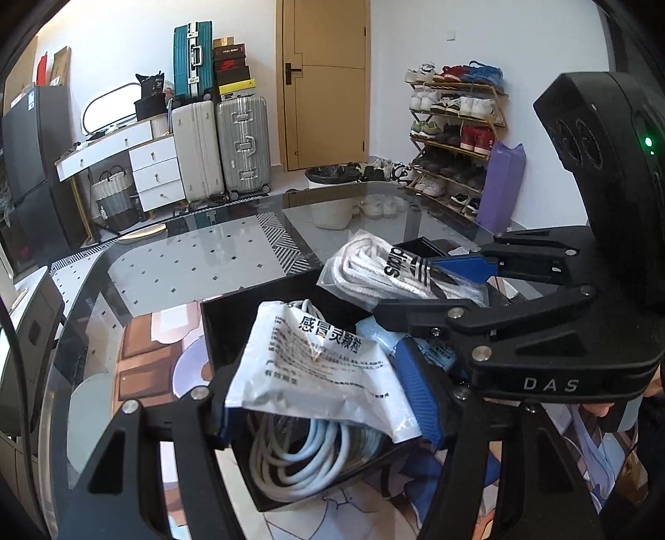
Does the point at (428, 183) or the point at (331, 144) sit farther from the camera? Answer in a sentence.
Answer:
My answer is the point at (331, 144).
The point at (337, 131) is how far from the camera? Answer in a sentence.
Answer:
It's about 2.23 metres away.
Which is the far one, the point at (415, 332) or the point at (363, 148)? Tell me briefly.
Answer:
The point at (363, 148).
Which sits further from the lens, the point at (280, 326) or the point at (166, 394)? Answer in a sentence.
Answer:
The point at (166, 394) is farther.
